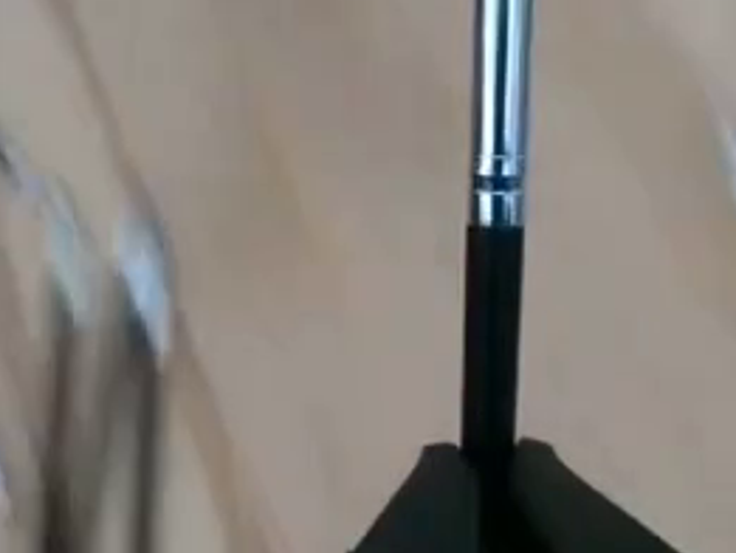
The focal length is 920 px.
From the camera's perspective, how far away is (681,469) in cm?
23.4

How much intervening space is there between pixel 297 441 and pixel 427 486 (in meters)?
0.17

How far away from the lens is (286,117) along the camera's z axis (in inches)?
12.41

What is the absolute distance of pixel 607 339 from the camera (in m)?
0.26

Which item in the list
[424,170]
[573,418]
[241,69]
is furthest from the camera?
[241,69]

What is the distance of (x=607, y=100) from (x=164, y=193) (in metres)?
0.15

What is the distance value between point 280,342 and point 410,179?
0.223 ft

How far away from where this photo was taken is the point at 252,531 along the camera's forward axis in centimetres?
24.3

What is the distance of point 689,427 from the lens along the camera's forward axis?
9.43 inches

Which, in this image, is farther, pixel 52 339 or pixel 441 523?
pixel 52 339

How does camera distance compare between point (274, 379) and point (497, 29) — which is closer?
point (497, 29)

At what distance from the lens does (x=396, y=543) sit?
7.6cm

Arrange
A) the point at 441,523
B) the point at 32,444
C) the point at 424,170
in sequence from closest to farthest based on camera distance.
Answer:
1. the point at 441,523
2. the point at 32,444
3. the point at 424,170

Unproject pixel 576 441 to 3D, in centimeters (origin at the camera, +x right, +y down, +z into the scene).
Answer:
(5.6, 4.4, 24.2)

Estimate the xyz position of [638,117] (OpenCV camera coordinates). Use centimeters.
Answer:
(8.7, -5.1, 29.3)

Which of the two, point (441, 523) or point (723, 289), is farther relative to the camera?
point (723, 289)

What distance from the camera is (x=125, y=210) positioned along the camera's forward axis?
0.30 metres

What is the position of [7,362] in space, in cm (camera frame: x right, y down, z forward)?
(-11.1, 2.7, 28.3)

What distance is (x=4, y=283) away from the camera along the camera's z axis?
11.73 inches

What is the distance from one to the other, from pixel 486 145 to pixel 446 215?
0.19 meters

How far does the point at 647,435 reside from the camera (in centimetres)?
24.0

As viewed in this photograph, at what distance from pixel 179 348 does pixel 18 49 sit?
0.15 m

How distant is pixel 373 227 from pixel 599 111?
8.3 centimetres
